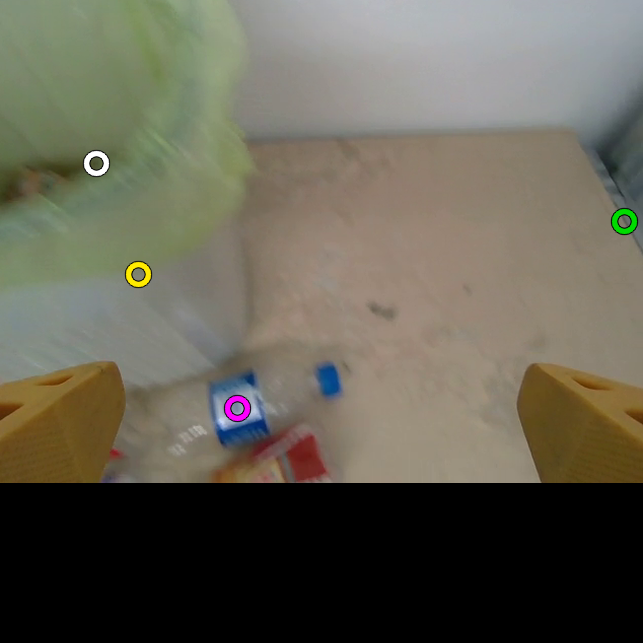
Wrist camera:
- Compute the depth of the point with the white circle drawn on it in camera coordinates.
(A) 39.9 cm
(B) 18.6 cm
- (A) 39.9 cm
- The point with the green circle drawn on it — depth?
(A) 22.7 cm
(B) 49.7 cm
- (B) 49.7 cm
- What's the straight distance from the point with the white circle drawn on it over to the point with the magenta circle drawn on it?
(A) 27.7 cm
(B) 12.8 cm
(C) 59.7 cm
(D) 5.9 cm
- (A) 27.7 cm
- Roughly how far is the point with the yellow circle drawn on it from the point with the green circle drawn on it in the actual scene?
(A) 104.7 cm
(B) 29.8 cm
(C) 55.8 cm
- (C) 55.8 cm
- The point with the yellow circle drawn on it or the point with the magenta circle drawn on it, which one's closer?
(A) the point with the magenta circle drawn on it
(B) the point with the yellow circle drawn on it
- (B) the point with the yellow circle drawn on it
